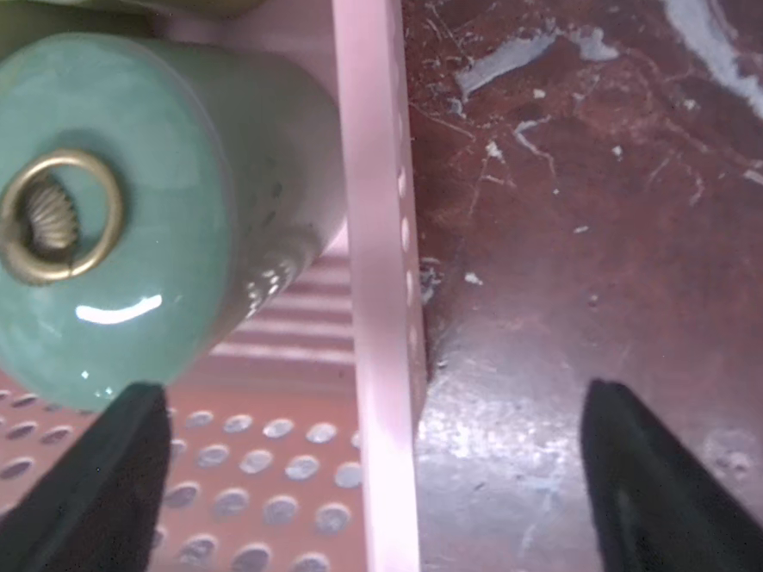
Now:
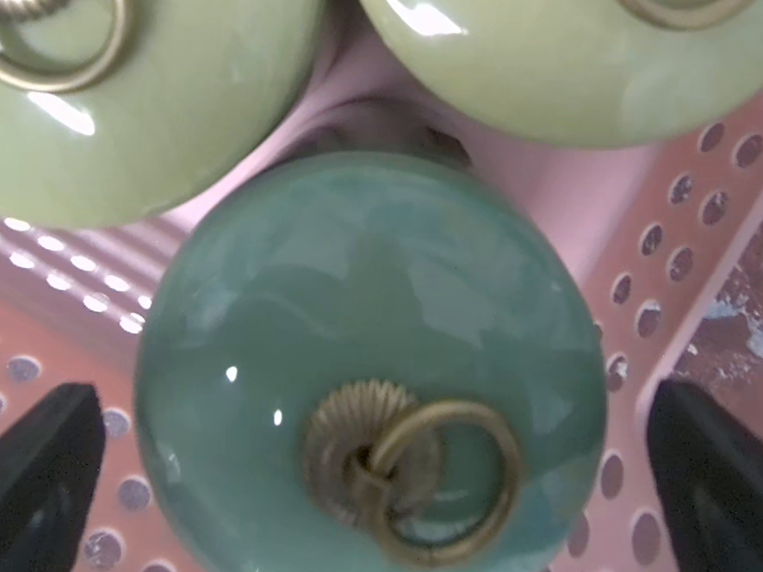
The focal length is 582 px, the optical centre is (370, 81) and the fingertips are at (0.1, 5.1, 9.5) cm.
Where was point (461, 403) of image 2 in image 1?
[61, 161]
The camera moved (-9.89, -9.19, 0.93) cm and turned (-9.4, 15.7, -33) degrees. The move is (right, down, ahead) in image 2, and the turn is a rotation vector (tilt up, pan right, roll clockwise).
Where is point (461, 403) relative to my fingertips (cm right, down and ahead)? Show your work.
Match in image 1: (61, 161)
Lens distortion: small
With the camera's turn undone = (61, 161) rotated by (9.4, -15.7, 33) degrees = (-147, -200)
Shift in x = -147 - 461 = -608 px
Pixels from centre = -147 - 370 = -517 px
Depth = (focal length × move right - pixels from centre × move ahead) / shift = (582 × (-9.89) - (-517) × 0.93) / (-608) = (-5755.98 - (-480.81)) / (-608) = -5275.17 / (-608) = 8.7 cm
Right of the camera ≈ 1.4 cm
Down from the camera ≈ 4.5 cm
From the fingertips = (right, down, depth) - fingertips = (1.4, 4.5, 8.7) - (0.1, 5.1, 9.5) = (1.3, -0.6, -0.8) cm
If I closed now, would that point be between the fingertips? yes
